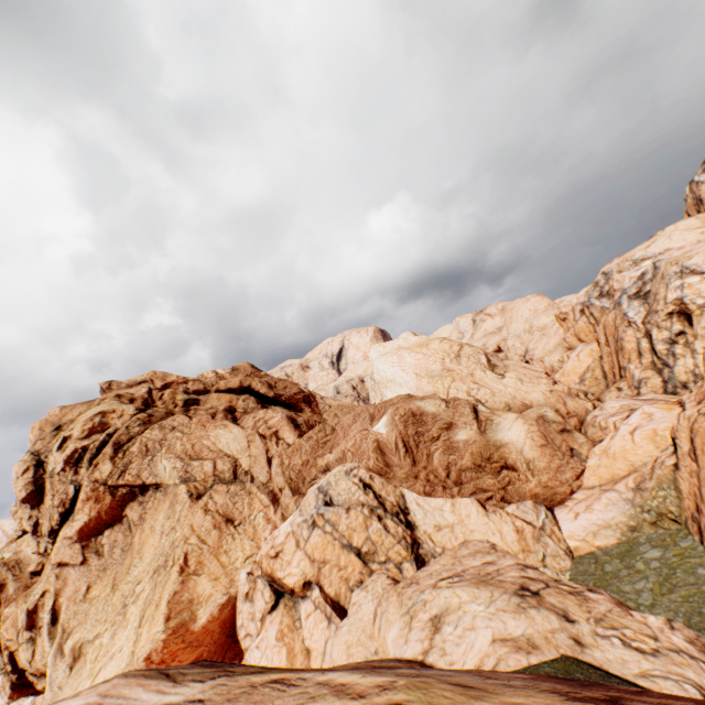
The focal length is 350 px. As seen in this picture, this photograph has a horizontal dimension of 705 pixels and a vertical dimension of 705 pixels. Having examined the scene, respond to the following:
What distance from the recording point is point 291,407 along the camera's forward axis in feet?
152

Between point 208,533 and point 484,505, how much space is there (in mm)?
21005

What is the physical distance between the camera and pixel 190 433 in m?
33.4

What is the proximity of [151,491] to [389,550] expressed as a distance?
2072 cm

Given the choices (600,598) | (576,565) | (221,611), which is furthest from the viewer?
(221,611)

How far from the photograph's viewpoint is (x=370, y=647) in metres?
16.9

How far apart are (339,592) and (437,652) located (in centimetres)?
2009

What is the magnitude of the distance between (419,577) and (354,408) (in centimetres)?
3141

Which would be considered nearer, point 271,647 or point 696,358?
point 271,647

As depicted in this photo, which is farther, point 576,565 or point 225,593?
point 225,593

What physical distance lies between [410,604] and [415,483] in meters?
21.4

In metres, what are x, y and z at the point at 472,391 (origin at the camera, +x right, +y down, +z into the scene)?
(12.10, 3.96, 35.69)

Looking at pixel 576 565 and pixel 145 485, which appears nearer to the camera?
pixel 576 565

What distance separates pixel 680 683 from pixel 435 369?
34.4m

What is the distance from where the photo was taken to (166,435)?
32469mm

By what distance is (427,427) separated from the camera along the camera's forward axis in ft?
93.5

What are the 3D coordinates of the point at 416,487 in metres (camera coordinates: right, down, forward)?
(4.88, 10.22, 26.69)

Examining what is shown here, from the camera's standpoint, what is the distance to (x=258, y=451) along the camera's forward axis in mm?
34688

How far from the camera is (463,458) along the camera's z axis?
27.0m

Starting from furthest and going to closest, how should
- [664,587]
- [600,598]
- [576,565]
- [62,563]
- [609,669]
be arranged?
[62,563] > [576,565] > [664,587] > [600,598] > [609,669]

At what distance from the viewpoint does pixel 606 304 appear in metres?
50.2

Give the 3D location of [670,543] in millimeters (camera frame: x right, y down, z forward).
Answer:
(17764, 10683, 19703)

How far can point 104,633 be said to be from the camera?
23.3m
